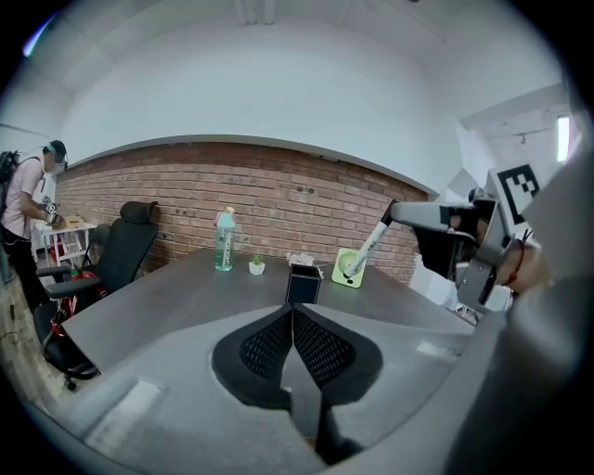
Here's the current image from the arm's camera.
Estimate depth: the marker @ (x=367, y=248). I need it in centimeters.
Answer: 19.6
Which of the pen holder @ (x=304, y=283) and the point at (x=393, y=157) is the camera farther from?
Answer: point at (x=393, y=157)
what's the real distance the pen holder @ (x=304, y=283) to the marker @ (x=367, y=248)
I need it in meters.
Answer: 0.229
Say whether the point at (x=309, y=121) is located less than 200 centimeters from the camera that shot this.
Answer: yes
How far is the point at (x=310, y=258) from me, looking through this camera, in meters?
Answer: 0.651
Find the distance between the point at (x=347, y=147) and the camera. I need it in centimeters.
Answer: 71.3
